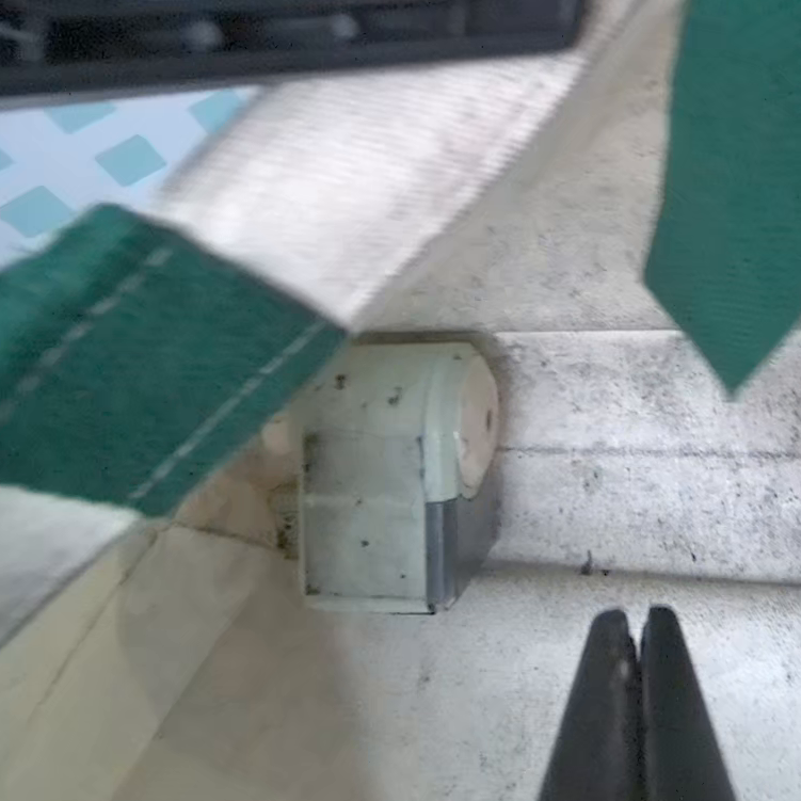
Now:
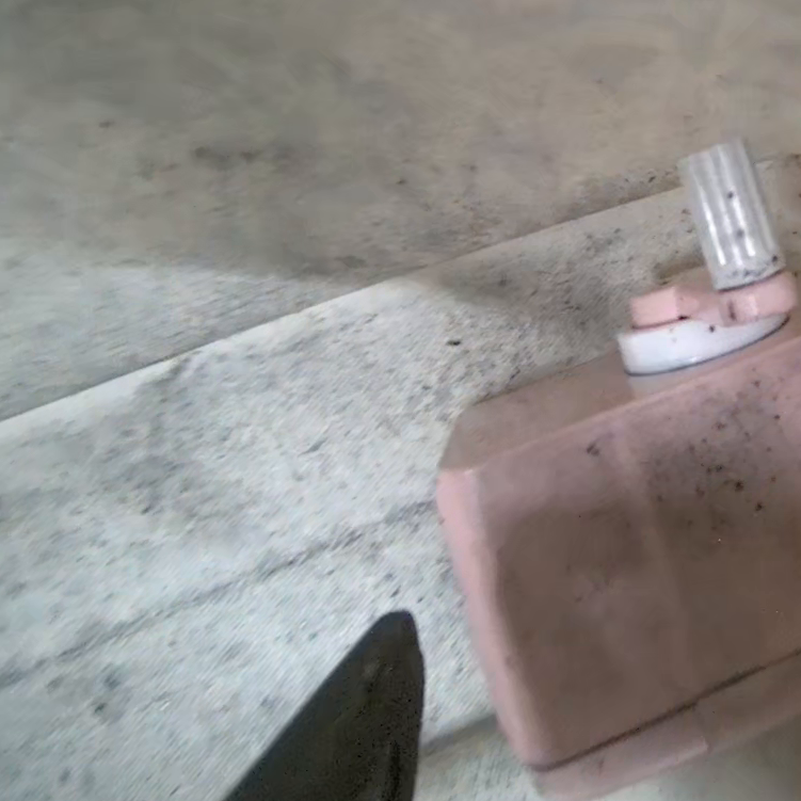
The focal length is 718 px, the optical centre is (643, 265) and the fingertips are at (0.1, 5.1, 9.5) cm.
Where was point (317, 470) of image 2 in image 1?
[725, 413]
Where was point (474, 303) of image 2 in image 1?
out of view
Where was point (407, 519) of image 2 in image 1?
[759, 458]
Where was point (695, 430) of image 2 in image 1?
out of view
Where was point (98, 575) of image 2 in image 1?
[611, 419]
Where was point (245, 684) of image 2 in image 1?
[652, 506]
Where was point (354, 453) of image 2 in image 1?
[745, 412]
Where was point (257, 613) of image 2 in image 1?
[670, 472]
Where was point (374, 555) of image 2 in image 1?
[736, 469]
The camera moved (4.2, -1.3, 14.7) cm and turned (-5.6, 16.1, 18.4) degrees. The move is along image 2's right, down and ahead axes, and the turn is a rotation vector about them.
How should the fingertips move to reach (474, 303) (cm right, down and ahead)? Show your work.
Match in image 1: out of view, so can't triangulate
Depth ≈ 14.5 cm
Right of the camera = (x - centre x) · depth / focal length = (474 - 643) · 14.5 / 718 = -3.4 cm
Down from the camera = (y - centre y) · depth / focal length = (303 - 265) · 14.5 / 718 = 0.8 cm
Offset = (right, down, depth) - fingertips = (-3.4, 0.8, 14.5) - (0.1, 5.1, 9.5) = (-3.5, -4.3, 5.0) cm
If I closed now, would that point be between the fingertips? no
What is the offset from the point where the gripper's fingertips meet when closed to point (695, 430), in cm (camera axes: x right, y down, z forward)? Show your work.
Match in image 1: out of view, so can't triangulate
Depth ≈ 10.9 cm
Right of the camera ≈ 0.8 cm
Down from the camera ≈ 2.3 cm
Offset = (right, down, depth) - fingertips = (0.8, 2.3, 10.9) - (0.1, 5.1, 9.5) = (0.7, -2.8, 1.4) cm
If I closed now, would that point be between the fingertips? no
